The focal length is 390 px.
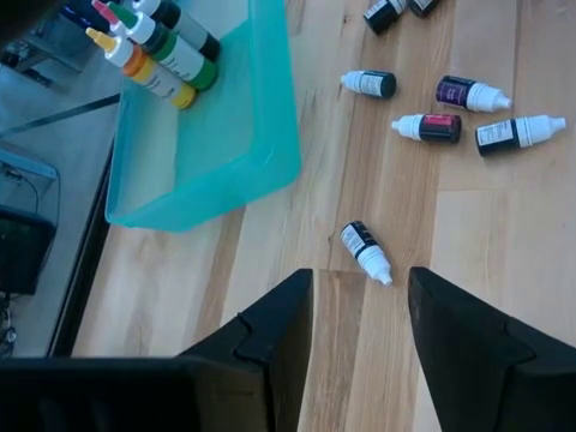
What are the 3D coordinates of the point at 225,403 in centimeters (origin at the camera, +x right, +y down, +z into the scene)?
(-0.7, 2.0, 4.2)

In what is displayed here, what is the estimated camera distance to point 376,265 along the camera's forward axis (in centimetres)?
24.9

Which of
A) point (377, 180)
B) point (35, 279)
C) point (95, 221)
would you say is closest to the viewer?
point (377, 180)

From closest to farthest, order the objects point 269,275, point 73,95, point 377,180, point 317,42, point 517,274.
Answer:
1. point 517,274
2. point 377,180
3. point 269,275
4. point 317,42
5. point 73,95

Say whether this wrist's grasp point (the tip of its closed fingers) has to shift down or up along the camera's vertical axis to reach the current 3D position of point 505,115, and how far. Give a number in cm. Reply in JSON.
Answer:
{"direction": "up", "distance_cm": 8.5}

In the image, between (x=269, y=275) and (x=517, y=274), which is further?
(x=269, y=275)

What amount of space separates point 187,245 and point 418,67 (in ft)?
0.88

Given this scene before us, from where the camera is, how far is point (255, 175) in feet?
1.02

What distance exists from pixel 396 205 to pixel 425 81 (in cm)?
9.9

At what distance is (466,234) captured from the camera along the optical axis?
23.3cm

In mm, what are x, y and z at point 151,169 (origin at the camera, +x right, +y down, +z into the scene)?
(-146, -50, 437)

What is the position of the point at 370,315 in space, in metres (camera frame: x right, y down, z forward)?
(0.056, 0.067, 0.257)

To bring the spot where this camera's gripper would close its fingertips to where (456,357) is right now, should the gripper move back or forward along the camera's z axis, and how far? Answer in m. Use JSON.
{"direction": "back", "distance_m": 0.035}

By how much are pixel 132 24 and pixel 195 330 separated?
299mm

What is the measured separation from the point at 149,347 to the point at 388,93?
12.53 inches

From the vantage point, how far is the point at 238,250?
0.35 metres

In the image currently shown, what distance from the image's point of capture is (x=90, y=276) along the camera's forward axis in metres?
0.49

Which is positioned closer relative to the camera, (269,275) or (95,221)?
(269,275)

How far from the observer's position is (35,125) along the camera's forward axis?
3.39 m

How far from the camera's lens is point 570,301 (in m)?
0.19

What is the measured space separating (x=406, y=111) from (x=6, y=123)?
162.47 inches

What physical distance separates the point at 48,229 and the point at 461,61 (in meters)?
2.83

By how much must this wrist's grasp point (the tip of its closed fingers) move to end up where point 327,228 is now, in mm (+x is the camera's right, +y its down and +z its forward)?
(9, -10, 192)

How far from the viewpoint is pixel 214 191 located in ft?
1.07

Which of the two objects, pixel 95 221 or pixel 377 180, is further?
pixel 95 221

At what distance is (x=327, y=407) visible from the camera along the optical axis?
25.6 centimetres

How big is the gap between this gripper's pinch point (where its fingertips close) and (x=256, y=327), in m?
0.04
